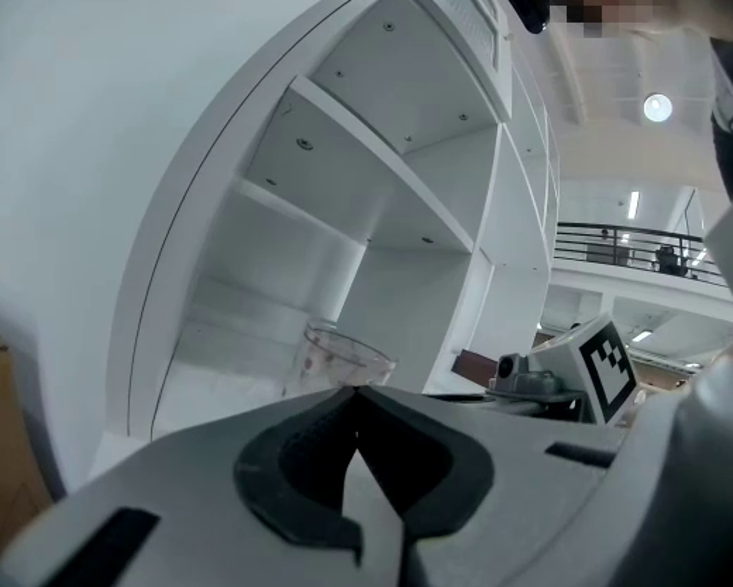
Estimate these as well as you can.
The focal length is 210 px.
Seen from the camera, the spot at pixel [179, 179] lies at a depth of 7.6cm.
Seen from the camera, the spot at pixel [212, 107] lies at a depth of 7.3cm.
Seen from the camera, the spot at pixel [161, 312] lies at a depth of 9.0cm.
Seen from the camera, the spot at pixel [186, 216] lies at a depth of 8.6cm.
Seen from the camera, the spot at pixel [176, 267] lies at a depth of 9.1cm.
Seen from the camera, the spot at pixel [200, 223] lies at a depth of 9.4cm.
